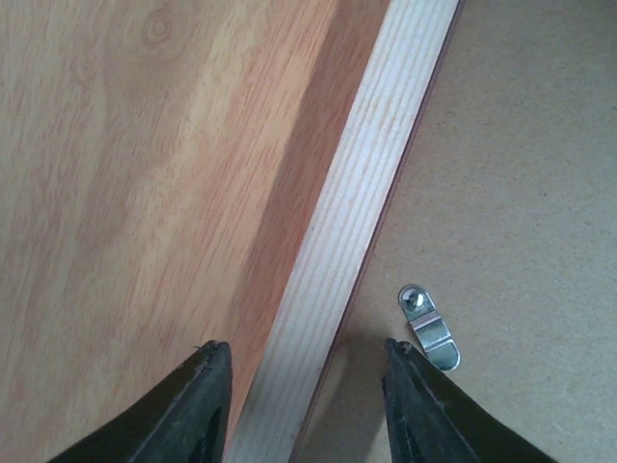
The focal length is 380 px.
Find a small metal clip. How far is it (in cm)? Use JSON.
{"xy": [434, 335], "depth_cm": 9.8}
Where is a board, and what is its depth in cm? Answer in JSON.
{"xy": [170, 134], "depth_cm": 11.8}
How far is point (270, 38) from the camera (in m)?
0.114
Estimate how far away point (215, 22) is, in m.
0.116
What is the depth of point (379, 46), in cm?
9.0
